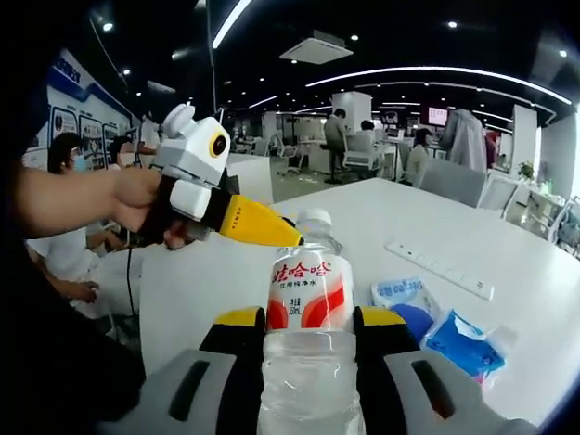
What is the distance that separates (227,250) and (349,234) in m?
0.33

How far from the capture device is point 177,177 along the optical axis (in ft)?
0.51

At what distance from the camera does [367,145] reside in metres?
2.86

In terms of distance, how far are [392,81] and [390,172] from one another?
3.09m

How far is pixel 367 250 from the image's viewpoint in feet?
1.48

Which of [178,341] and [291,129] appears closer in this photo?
[178,341]

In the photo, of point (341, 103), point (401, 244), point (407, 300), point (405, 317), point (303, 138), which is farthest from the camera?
point (303, 138)

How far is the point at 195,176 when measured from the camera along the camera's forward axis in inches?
7.00

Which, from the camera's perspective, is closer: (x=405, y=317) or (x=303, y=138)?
(x=405, y=317)

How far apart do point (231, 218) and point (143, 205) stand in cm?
9.8

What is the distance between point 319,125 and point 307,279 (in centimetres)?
532.8

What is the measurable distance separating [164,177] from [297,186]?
11.583 ft

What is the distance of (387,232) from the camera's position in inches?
20.46

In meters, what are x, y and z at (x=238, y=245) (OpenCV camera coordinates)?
(-0.139, 0.075, 0.517)

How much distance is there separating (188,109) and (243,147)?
4.94m

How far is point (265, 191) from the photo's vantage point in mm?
2376

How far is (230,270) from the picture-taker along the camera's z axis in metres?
0.42

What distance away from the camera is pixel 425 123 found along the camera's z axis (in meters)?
2.54

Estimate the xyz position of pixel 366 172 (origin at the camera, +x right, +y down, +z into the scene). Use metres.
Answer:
(1.264, -0.753, 3.054)

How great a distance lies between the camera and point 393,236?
49.4cm

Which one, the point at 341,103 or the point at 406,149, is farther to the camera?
the point at 341,103

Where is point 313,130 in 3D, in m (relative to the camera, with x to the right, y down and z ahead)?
(0.591, -2.346, 4.883)

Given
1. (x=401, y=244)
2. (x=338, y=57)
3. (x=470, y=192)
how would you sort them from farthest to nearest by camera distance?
(x=338, y=57)
(x=470, y=192)
(x=401, y=244)
